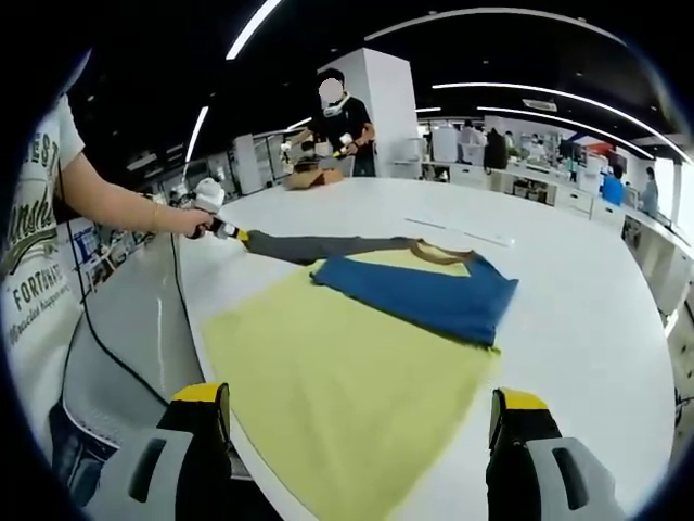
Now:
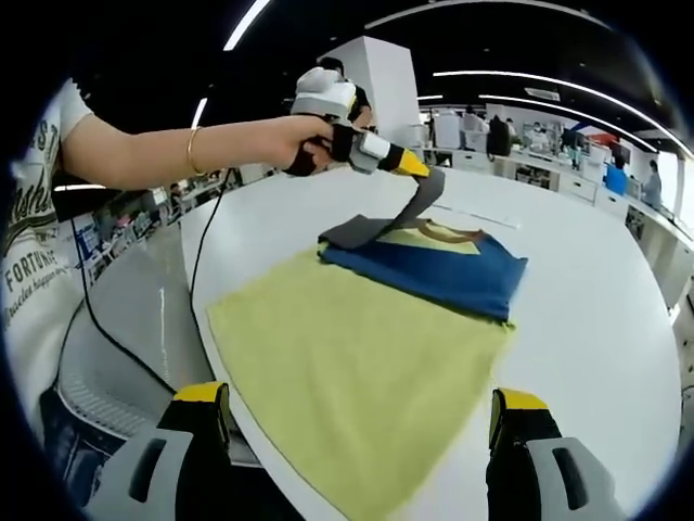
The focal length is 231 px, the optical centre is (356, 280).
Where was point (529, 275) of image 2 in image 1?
[520, 296]
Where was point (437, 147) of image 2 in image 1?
[435, 160]
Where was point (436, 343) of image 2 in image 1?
[421, 368]
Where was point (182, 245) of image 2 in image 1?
[179, 258]
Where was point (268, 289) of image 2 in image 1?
[261, 308]
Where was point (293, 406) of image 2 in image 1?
[282, 424]
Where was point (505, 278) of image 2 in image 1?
[494, 301]
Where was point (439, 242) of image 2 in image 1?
[430, 264]
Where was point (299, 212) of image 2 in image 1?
[295, 228]
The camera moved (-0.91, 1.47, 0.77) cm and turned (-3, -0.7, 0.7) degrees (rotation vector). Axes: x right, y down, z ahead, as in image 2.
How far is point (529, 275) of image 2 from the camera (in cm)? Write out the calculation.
Match in image 1: (520, 296)
Lens distortion: too large to triangulate
Depth by eye ≈ 27.7 cm
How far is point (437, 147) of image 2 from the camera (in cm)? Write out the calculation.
Match in image 1: (435, 160)
Lens distortion: too large to triangulate
Depth by eye ≈ 214.1 cm
